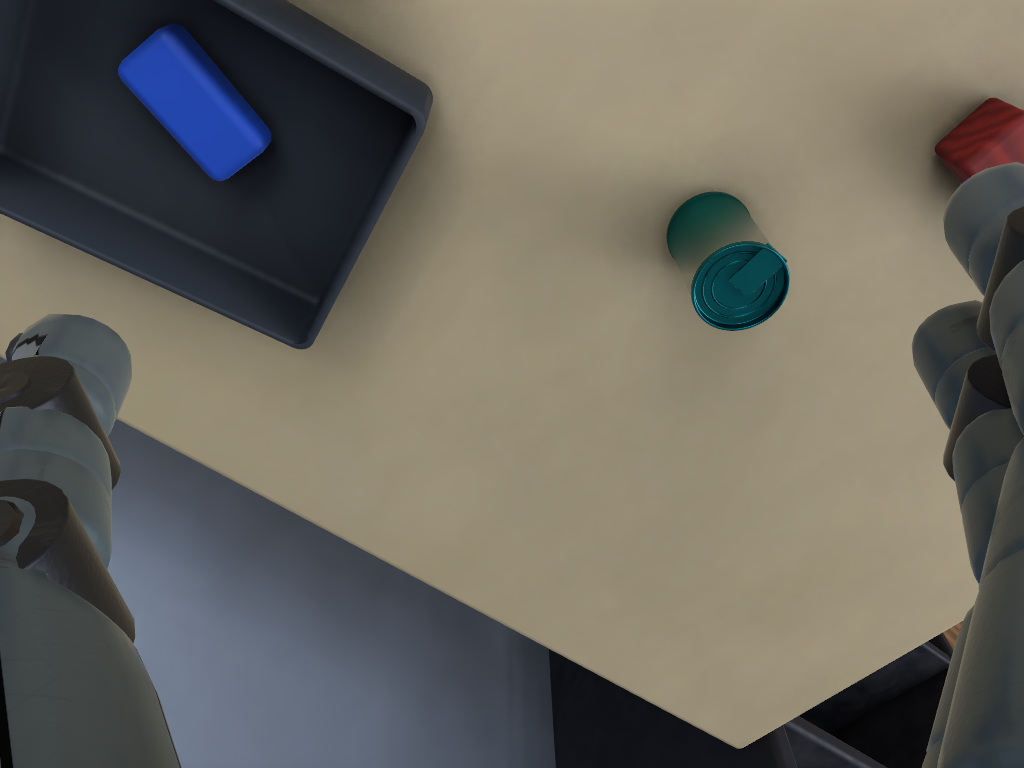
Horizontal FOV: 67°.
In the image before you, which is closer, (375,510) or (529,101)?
(529,101)

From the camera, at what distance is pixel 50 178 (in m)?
0.387

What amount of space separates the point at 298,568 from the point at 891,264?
32.02 inches

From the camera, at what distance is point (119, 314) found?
1.442ft

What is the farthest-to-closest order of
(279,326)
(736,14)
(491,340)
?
(491,340) > (279,326) > (736,14)

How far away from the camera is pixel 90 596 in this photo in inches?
3.26

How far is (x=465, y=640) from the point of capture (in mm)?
1116

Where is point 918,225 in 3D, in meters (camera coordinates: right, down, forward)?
(0.220, -0.086, 0.415)

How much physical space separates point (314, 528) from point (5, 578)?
1.035 m

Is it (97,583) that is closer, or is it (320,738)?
(97,583)

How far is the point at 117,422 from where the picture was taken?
96.4 cm

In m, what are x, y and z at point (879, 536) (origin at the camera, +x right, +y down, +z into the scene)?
(0.261, 0.108, 0.546)

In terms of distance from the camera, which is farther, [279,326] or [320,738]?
[320,738]

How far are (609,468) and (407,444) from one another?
5.25 inches

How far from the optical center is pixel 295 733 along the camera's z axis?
84.3 cm

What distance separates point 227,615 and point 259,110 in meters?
0.681

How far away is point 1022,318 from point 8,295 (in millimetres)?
487

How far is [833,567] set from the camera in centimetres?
56.3

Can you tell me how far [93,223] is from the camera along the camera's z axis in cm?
37.9

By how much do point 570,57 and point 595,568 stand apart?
1.152ft

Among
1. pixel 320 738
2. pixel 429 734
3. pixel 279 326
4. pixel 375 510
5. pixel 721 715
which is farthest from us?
pixel 429 734

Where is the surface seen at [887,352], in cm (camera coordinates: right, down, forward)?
(22.5, -1.9, 46.0)

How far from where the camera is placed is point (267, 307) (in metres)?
0.404
